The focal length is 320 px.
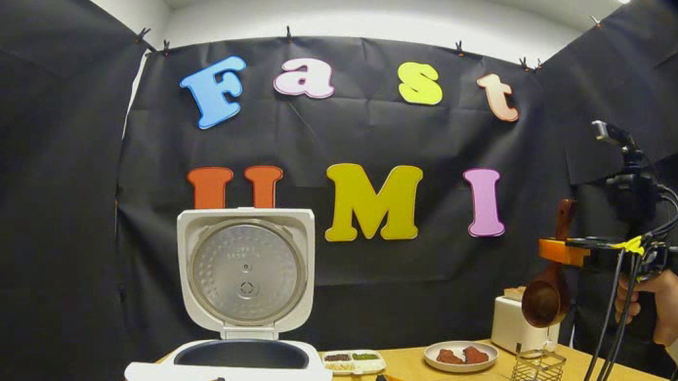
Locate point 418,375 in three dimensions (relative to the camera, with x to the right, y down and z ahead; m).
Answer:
(0.187, 0.445, 0.552)

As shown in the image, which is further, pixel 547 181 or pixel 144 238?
pixel 547 181

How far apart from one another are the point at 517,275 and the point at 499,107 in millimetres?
734

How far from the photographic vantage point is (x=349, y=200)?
98.9cm

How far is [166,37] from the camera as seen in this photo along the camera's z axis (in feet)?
3.717

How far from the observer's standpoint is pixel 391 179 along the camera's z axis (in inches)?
40.25

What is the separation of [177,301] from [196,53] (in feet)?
3.504

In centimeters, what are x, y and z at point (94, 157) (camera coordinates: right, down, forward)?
(-75.1, -15.9, 75.7)

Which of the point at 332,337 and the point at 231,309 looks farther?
the point at 332,337

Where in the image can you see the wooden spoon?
[546, 299]

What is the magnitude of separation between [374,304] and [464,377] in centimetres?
44.1

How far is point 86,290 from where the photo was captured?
649 mm

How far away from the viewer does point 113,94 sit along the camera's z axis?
2.741ft

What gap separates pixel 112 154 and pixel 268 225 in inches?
29.39

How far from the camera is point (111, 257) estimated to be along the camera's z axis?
2.572ft

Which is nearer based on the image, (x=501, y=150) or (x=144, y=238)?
(x=144, y=238)

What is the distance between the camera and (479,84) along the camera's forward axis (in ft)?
3.703

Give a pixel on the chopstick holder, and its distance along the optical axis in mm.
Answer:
(534, 376), 461 mm

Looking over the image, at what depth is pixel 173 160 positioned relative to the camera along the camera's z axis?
94.0 centimetres
